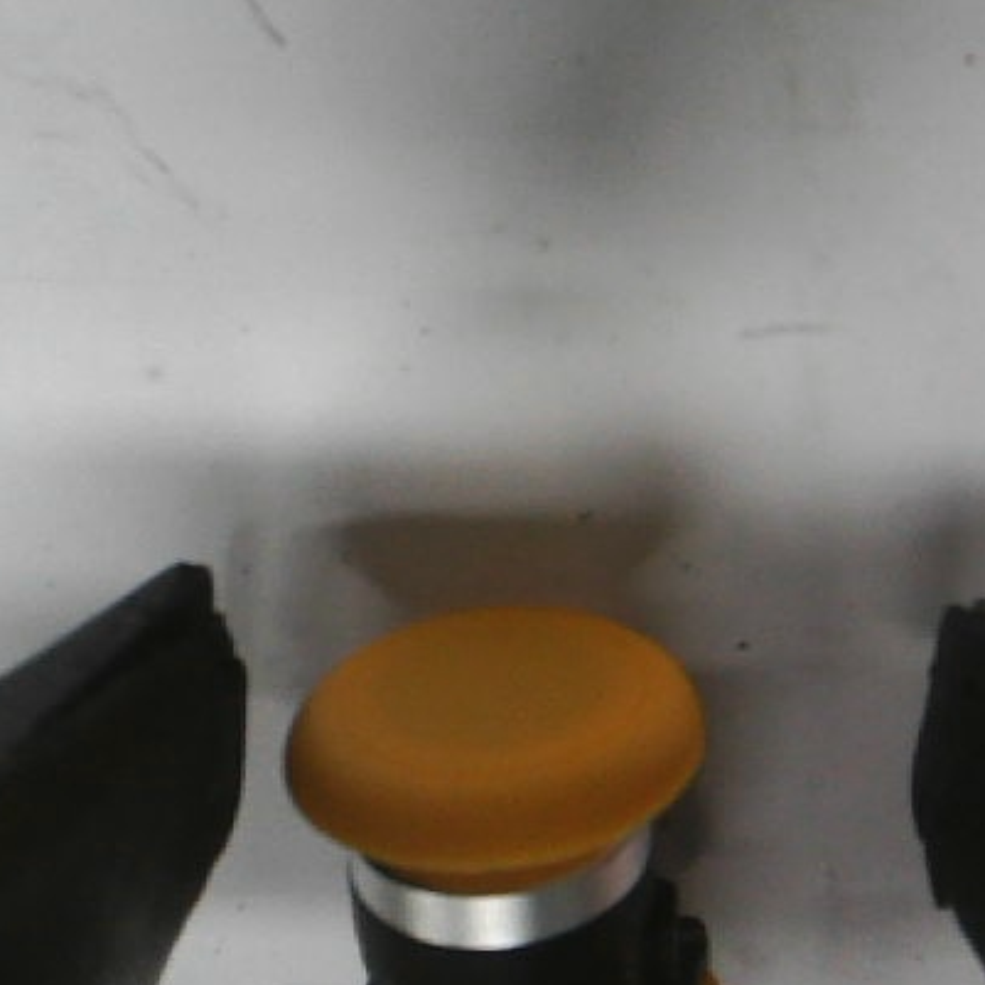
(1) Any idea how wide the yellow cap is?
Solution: Approx. 37 mm.
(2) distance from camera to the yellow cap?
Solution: Approx. 105 mm.
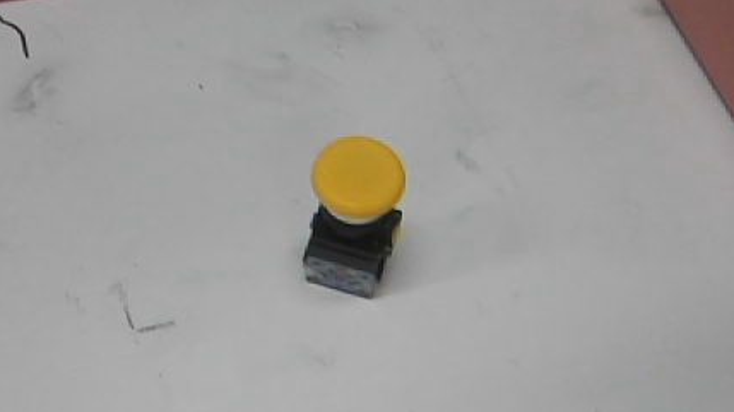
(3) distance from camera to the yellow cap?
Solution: Approx. 335 mm.
